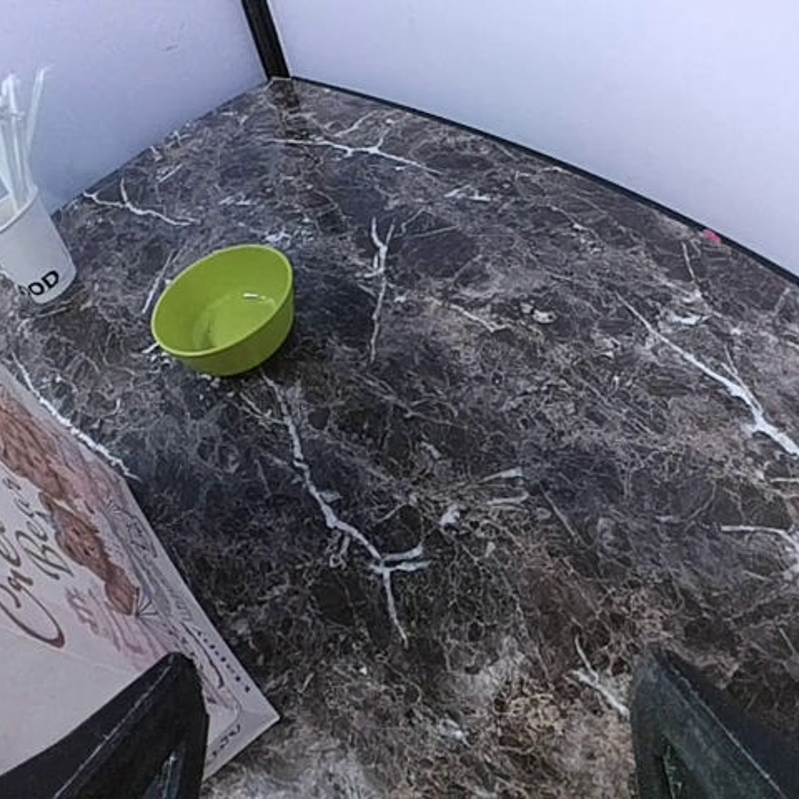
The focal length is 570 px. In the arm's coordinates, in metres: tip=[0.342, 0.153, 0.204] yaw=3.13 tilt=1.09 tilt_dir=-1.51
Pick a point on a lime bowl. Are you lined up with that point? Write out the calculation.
Lime bowl: at (223, 315)
Spot straight below the gripper: (471, 737)
Error right in the picture ≈ -0.182 m
Error up in the picture ≈ 0.300 m
Picture right, in the arm's axes = (cos(yaw), sin(yaw)) = (cos(3.13), sin(3.13)) = (-1.000, 0.012)
Picture up, in the arm's axes = (-sin(yaw), cos(yaw)) = (-0.012, -1.000)
Move = error right × picture right + error up × picture up = -0.182 × (-1.000, 0.012) + 0.300 × (-0.012, -1.000) = (0.178, -0.302) m
Target = tip + move = (0.342, 0.153) + (0.178, -0.302) = (0.520, -0.149) m
Length of the move = √(0.178² + (-0.302)²) = 0.351 m
Lined up (within 0.02 m)? 0.351 ≥ 0.02, so no
